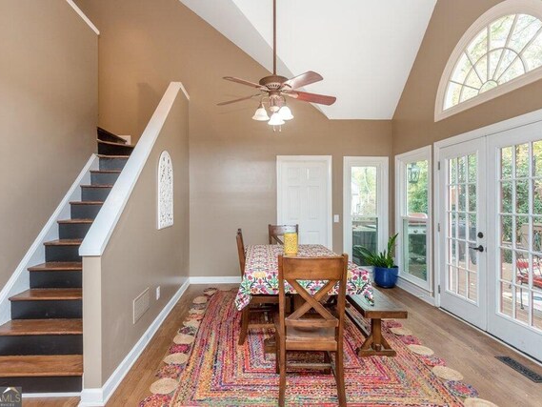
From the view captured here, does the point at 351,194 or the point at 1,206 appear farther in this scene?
the point at 351,194

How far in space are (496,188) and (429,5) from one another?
2456 millimetres

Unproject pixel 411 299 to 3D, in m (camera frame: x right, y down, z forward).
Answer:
(1.94, 1.33, 4.07)

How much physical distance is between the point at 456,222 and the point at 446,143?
95 centimetres

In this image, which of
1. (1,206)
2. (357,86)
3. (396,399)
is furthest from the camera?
(357,86)

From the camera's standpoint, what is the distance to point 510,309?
2776 mm

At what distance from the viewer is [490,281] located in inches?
116

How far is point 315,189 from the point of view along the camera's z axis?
501cm

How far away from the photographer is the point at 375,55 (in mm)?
4115

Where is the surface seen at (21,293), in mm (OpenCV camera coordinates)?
(-2187, 783, 2517)

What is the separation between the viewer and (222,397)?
6.66 ft

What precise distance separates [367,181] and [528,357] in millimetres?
3111

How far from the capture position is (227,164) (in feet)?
16.0

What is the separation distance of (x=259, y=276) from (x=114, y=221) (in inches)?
46.7

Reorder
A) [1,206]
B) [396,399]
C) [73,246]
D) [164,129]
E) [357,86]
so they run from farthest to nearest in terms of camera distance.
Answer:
1. [357,86]
2. [164,129]
3. [73,246]
4. [1,206]
5. [396,399]

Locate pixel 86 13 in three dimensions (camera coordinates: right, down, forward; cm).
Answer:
(-299, -306, 466)

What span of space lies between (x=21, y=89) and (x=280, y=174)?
3.41m

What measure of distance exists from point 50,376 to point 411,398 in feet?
8.20

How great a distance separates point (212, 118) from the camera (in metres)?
4.83

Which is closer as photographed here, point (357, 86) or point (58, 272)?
point (58, 272)

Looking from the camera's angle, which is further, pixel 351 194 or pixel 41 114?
pixel 351 194

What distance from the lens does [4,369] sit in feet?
6.64

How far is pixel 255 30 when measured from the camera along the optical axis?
150 inches
